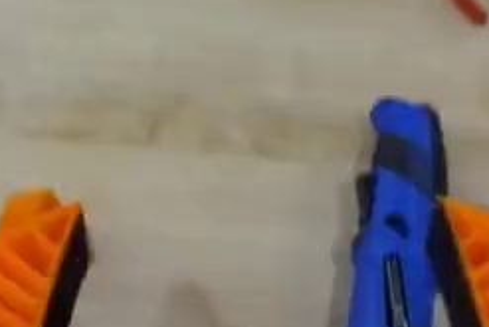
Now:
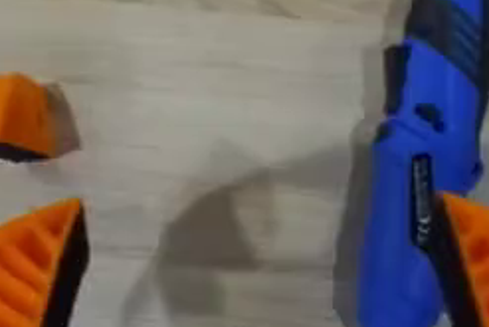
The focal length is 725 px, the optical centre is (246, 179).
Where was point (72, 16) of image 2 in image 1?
[95, 158]
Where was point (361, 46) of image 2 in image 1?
[336, 182]
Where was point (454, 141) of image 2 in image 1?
[418, 245]
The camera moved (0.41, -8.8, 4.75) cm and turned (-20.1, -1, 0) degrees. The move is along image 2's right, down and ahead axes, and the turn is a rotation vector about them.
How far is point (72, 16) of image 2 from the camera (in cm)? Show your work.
In image 1: (95, 158)
Lens distortion: small
With the camera's turn undone = (95, 158) rotated by (20.1, 1, 0) degrees = (97, -110)
Shift in y = -110 - 16 = -126 px
Pixels from centre = -110 - 179 = -289 px
Depth = (focal length * move down - pixels from centre * move ahead) / shift = (725 * (-8.8) - (-289) * 4.75) / (-126) = (-6380 - (-1372.75)) / (-126) = -5007.25 / (-126) = 39.7 cm
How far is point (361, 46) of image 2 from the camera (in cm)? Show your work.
In image 1: (336, 182)
Lens distortion: small
With the camera's turn undone = (336, 182) rotated by (20.1, 1, 0) degrees = (355, -83)
Shift in y = -83 - 46 = -129 px
Pixels from centre = -83 - 179 = -262 px
Depth = (focal length * move down - pixels from centre * move ahead) / shift = (725 * (-8.8) - (-262) * 4.75) / (-129) = (-6380 - (-1244.5)) / (-129) = -5135.5 / (-129) = 39.8 cm
